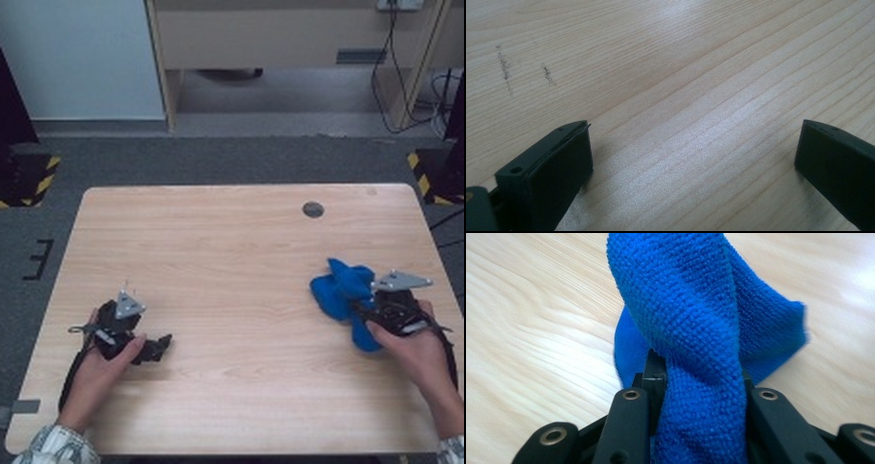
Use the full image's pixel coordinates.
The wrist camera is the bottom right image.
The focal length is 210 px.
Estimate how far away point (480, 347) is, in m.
0.159
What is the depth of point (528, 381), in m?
0.145
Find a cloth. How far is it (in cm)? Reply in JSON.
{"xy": [698, 343], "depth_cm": 7.2}
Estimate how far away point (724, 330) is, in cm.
7.5
